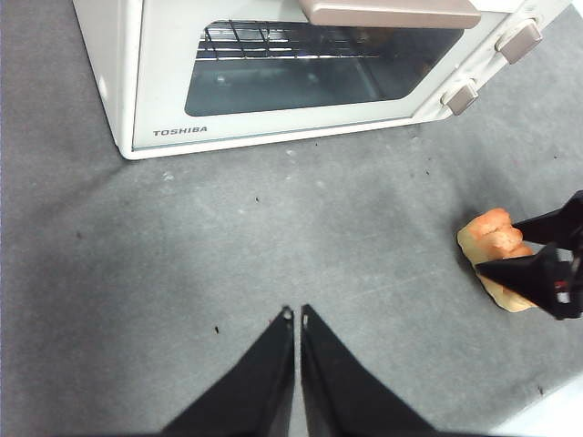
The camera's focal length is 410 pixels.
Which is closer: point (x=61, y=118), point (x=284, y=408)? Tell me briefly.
Measured from the camera, the closer of point (x=61, y=118) and point (x=284, y=408) is point (x=284, y=408).
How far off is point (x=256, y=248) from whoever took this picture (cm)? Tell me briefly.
Measured from the camera, point (x=256, y=248) is 35.7 cm away.
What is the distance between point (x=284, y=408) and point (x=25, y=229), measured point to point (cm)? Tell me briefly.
In the real scene, point (x=284, y=408) and point (x=25, y=229) are separated by 27.5 cm, point to point.
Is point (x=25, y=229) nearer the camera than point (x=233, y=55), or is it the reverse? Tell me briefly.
Of point (x=25, y=229) and point (x=233, y=55), the one in front from the camera's view is point (x=25, y=229).
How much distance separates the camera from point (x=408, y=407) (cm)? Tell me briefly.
The distance between the lens and point (x=408, y=407) is 6.9 cm.
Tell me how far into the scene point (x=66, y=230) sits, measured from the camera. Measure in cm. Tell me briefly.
The distance from the camera to point (x=66, y=230) is 30.5 cm.
